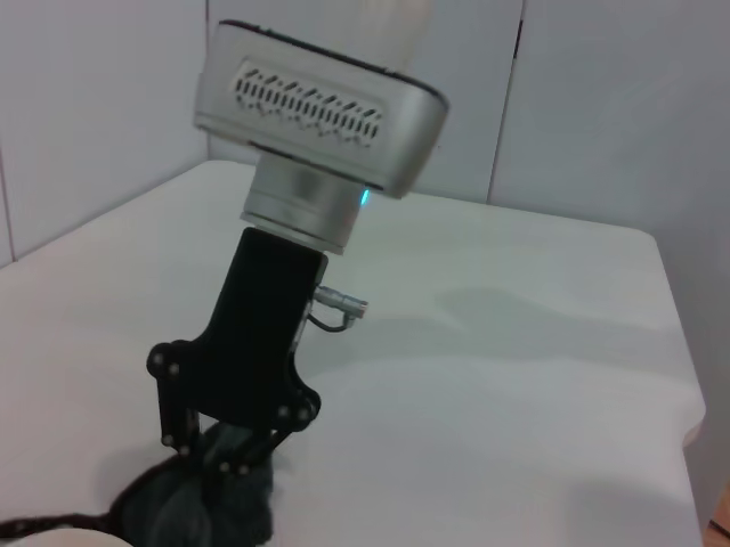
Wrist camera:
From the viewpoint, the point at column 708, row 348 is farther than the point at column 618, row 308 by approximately 0.230 m.
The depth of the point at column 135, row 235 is 0.713 m.
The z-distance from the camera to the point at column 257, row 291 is 0.323 m.
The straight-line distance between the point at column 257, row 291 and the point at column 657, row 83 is 0.642 m.
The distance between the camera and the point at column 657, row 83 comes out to 0.787 m.
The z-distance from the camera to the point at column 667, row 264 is 0.868 m.
